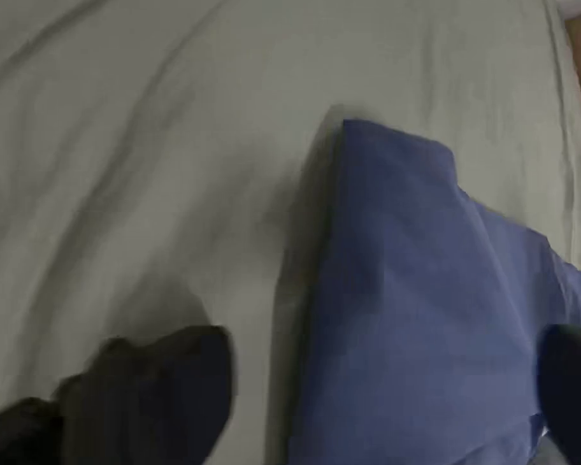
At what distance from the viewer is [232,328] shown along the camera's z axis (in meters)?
0.137

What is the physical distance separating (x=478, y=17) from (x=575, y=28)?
1005 mm

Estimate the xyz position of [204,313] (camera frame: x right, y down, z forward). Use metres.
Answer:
(-0.032, 0.030, 0.131)

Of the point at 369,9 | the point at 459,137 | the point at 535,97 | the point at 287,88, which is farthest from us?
the point at 535,97

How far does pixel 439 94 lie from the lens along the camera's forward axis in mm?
235

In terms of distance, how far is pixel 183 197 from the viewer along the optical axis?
5.11 inches

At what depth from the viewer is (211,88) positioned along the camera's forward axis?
13.7 cm

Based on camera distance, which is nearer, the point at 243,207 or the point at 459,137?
the point at 243,207

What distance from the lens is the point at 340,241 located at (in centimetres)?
15.0

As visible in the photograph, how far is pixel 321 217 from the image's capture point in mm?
164

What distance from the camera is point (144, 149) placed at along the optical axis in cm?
12.2

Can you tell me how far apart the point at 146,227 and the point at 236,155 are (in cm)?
4.5

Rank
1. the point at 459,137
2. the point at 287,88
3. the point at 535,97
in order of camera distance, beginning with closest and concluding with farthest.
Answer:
the point at 287,88
the point at 459,137
the point at 535,97

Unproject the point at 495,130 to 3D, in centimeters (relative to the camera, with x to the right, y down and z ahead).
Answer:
(18.8, -9.3, 28.8)

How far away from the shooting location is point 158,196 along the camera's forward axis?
0.124 m

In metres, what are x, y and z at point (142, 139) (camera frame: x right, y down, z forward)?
(-0.054, -0.030, 0.121)

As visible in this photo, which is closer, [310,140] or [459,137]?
[310,140]

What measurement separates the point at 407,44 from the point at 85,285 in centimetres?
23.6

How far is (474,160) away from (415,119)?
0.258 ft

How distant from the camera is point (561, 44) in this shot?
65.4 cm

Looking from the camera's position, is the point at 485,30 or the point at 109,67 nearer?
the point at 109,67

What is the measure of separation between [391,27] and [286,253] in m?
0.170

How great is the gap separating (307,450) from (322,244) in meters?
0.090
